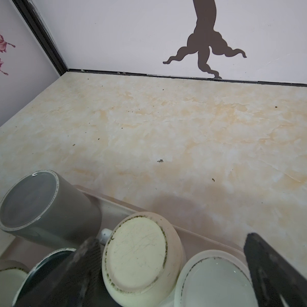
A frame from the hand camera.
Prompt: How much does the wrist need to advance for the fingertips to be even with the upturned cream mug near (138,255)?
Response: In the pointing direction, the distance still to close between the jaws and the upturned cream mug near (138,255) is 5.0 centimeters.

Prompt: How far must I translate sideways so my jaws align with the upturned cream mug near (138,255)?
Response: The lateral shift required before the jaws line up with the upturned cream mug near (138,255) is 3.3 centimeters left.

